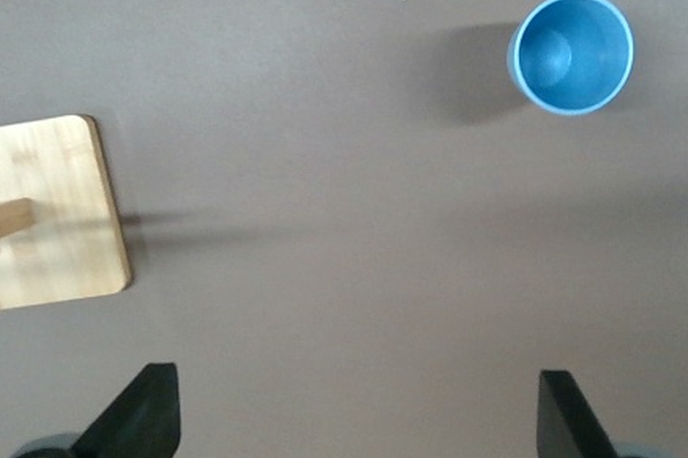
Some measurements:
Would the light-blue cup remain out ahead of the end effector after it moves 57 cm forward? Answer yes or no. no
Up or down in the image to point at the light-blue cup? up
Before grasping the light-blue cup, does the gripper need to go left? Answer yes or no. no
